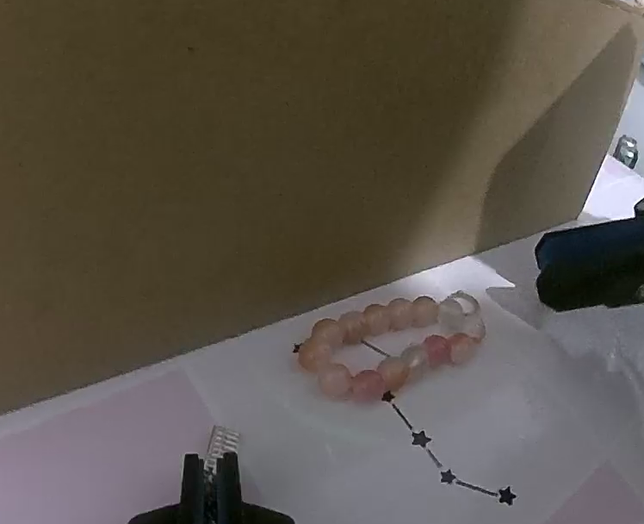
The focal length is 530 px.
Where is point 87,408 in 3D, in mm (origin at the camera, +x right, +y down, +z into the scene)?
(-64, 40, 131)

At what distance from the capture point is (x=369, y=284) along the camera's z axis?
183mm

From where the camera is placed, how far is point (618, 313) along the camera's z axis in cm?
20.4

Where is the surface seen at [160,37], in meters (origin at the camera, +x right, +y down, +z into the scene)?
(-0.028, -0.043, 0.090)

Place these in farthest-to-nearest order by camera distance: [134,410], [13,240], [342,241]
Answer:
[342,241] → [134,410] → [13,240]

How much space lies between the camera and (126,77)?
0.091m

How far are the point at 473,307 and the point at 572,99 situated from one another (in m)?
0.090

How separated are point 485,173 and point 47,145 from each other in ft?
0.461

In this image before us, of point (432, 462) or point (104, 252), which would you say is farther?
point (432, 462)

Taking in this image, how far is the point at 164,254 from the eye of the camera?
124 millimetres

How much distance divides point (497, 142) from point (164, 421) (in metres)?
0.138

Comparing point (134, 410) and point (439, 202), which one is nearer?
point (134, 410)

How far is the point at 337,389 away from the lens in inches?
5.89

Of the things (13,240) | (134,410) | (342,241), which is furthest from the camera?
(342,241)

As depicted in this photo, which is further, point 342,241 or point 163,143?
point 342,241

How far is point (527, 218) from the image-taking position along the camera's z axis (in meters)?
0.220

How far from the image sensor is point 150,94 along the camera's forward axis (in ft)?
0.316

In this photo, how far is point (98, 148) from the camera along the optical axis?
0.319 ft

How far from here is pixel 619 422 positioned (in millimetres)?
158

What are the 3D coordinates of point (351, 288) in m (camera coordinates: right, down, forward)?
(0.010, 0.009, 0.178)

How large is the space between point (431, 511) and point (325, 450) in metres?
0.033

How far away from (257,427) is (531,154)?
14.1cm

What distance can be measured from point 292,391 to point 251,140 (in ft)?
0.232
